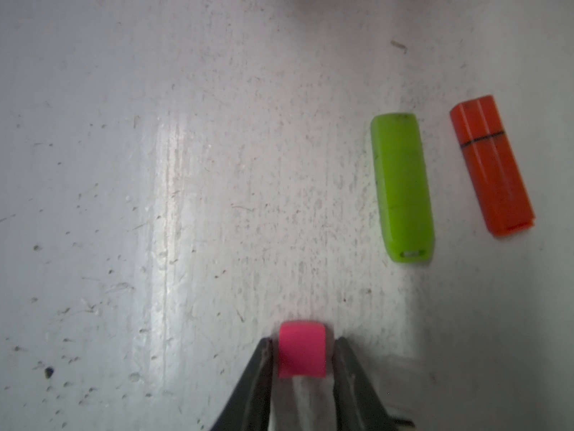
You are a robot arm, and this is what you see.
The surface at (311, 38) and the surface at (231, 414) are 13.1 centimetres apart.
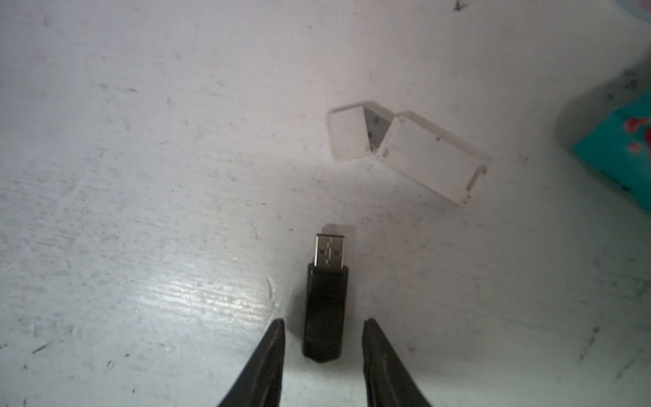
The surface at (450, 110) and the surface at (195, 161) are 10.8 centimetres apart.
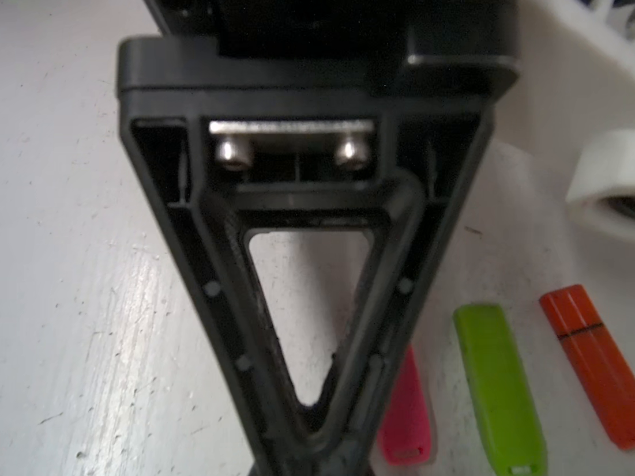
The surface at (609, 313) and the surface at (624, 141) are 10.5 centimetres apart.
